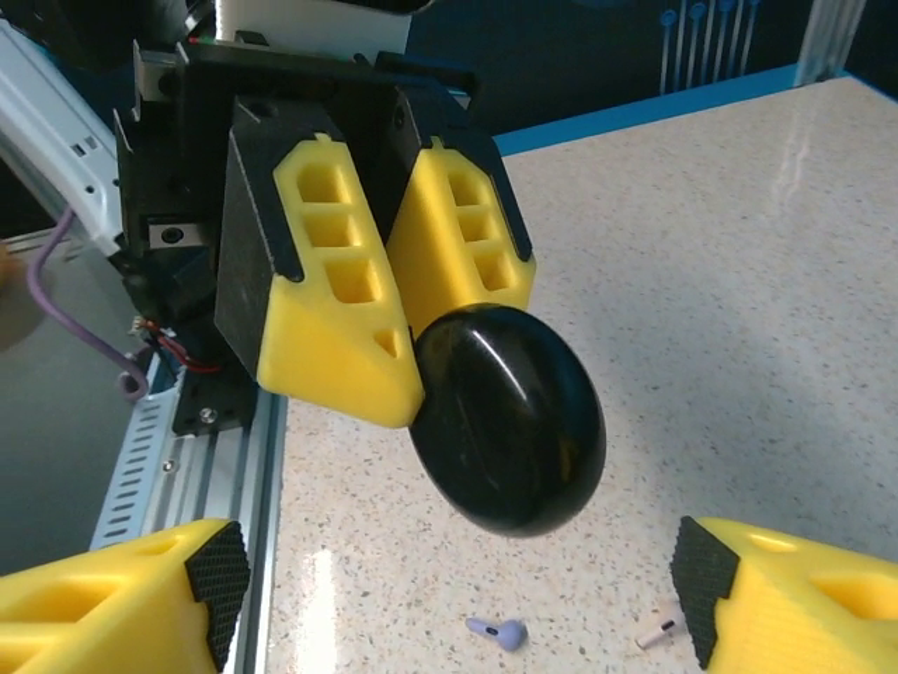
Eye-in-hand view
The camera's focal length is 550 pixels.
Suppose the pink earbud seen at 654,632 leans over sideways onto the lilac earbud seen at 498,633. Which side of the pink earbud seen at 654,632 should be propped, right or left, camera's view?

left

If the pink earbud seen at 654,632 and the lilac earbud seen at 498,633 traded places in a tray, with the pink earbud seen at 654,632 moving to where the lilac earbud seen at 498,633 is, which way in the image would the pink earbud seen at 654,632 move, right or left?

left

